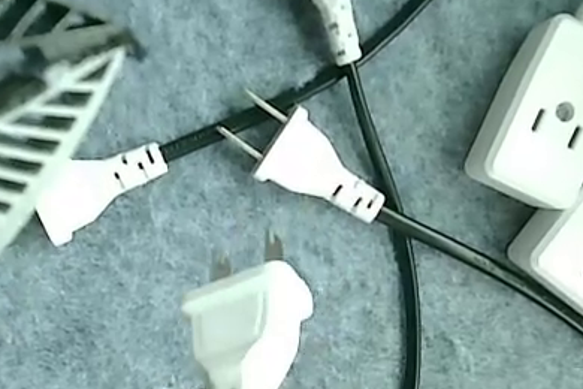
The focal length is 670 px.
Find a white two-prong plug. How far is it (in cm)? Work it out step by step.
Location: (301, 162)
Endpoints: (278, 183), (327, 139)
Size in the image = sqrt((327 - 278)^2 + (183 - 139)^2) = 66 px
Physical size: about 1.9 cm
Depth = focal length * physical size / size in the image = 670 * 1.9 / 66 = 19.3 cm
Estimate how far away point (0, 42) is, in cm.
9.4
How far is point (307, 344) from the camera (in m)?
0.216
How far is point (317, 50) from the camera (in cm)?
19.7
